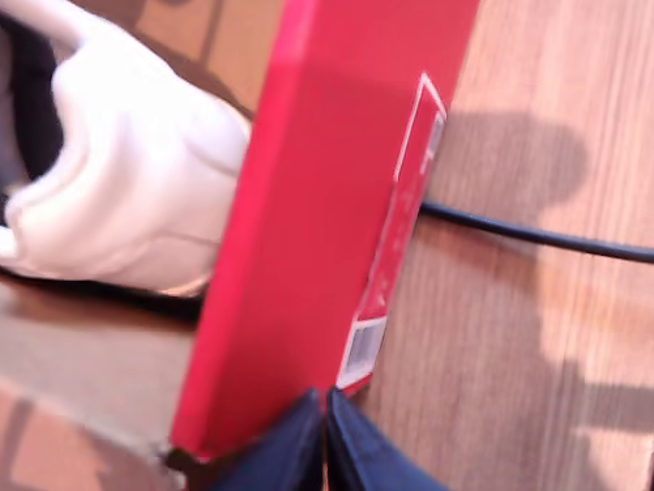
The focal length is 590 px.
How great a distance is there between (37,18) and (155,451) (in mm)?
106

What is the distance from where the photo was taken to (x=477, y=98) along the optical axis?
205 millimetres

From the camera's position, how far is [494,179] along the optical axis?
0.200 m

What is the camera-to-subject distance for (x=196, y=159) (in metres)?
0.145

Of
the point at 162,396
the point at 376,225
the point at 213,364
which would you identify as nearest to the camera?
the point at 213,364

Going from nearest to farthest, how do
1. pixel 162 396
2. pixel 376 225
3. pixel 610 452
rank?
1. pixel 162 396
2. pixel 376 225
3. pixel 610 452

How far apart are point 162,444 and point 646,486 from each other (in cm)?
15.3

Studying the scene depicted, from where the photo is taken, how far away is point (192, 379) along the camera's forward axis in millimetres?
91

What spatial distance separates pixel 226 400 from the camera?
0.093 meters

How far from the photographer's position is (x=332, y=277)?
123 mm

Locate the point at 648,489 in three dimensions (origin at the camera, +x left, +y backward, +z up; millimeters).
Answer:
(-96, -177, -73)

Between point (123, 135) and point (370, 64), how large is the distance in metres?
0.055

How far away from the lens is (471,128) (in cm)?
20.4

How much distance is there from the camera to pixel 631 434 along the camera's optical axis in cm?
17.8

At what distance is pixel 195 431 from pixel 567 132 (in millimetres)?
157

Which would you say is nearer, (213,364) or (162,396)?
(213,364)

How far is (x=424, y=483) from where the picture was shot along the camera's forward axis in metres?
0.087

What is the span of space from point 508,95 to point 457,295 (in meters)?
0.068

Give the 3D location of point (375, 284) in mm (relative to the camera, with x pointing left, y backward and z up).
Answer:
(-13, -160, -11)

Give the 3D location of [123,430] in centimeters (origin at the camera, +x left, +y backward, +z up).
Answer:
(3.4, -9.6, -3.1)

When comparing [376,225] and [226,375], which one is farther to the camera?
[376,225]

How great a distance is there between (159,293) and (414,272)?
3.40 inches

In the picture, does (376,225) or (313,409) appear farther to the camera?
(376,225)
